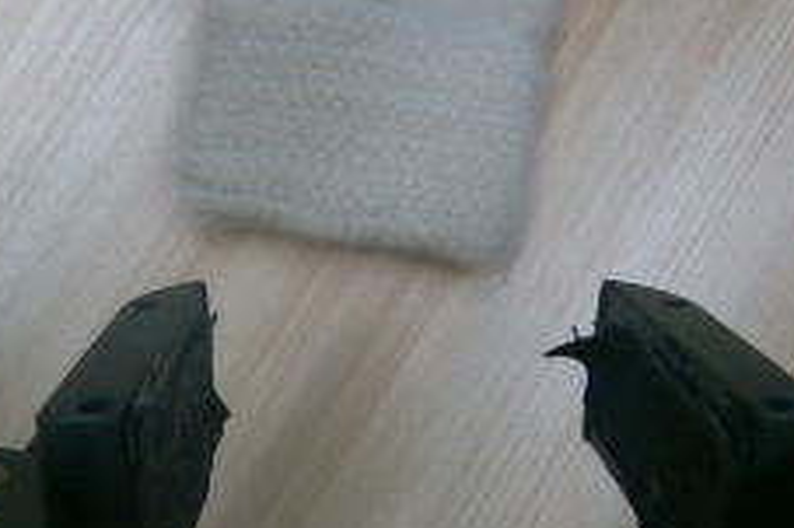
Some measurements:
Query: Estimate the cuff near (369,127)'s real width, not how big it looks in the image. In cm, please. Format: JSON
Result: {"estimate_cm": 5.0}
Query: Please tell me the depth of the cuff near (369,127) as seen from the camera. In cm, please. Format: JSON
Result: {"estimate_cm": 16.2}
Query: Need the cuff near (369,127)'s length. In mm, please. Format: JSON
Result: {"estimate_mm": 76}
